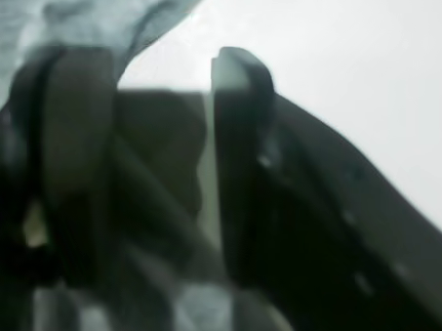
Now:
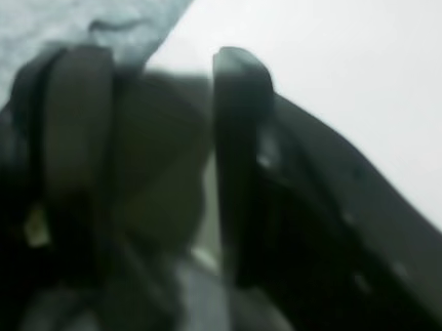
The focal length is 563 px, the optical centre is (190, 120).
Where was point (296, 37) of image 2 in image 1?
[409, 144]
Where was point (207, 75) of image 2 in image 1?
hidden
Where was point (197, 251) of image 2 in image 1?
out of view
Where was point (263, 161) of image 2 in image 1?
on the gripper
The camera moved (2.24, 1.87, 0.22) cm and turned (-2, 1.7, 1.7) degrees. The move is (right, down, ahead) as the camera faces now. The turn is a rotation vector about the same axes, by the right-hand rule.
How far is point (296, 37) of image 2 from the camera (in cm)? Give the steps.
Match in image 1: (409, 144)
Lens distortion: small
Corrected for the turn = (409, 144) rotated by (2, -1.7, -1.7) degrees = (390, 118)
Disparity in x = 390 - 296 = 94 px
Pixels from centre = 390 - 190 = 200 px
Depth = (focal length × move right - pixels from centre × move ahead) / disparity = (563 × 2.24 - 200 × 0.22) / 94 = (1261.12 - 44) / 94 = 1217.12 / 94 = 12.9 cm
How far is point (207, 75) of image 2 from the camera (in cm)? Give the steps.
Match in image 1: hidden, so can't triangulate
Depth ≈ 12.1 cm
